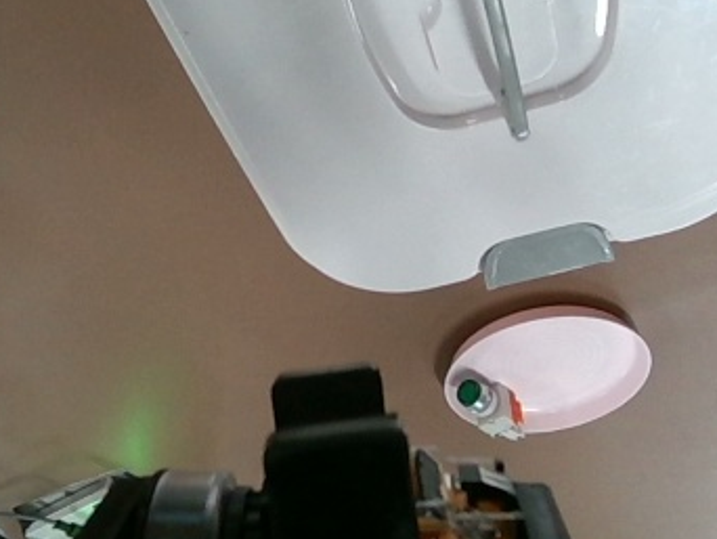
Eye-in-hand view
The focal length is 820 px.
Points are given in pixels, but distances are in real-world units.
### Measure pixel [579, 250] to pixel [198, 386], straight line. Tell me briefly.
Pixel [579, 250] and pixel [198, 386] sit about 45.2 centimeters from each other.

### Range to pixel [531, 443]? Tell me briefly.
The z-distance from the camera to pixel [531, 443] is 85.1 centimeters.

### how far apart pixel [399, 173] and pixel [40, 418]
Tell me briefly.
From pixel [399, 173] to pixel [40, 418] it is 55.8 centimeters.

### Say how far pixel [640, 317] is from pixel [531, 443]. Tell me briefly.
distance from pixel [640, 317] to pixel [531, 443] is roughly 21.7 centimeters

### Nearer to camera: pixel [40, 418], or pixel [399, 173]? Answer in a sentence.
Measured from the camera, the closer of pixel [40, 418] and pixel [399, 173] is pixel [399, 173].

### Distance of pixel [640, 317] from the lens? Tell me briefly.
The depth of pixel [640, 317] is 69.8 centimeters.

### Is pixel [579, 250] set back farther from the camera than pixel [198, 386]?
Nope

### Quick sanity check: pixel [609, 267] more than 50 centimeters out from the camera?
Yep

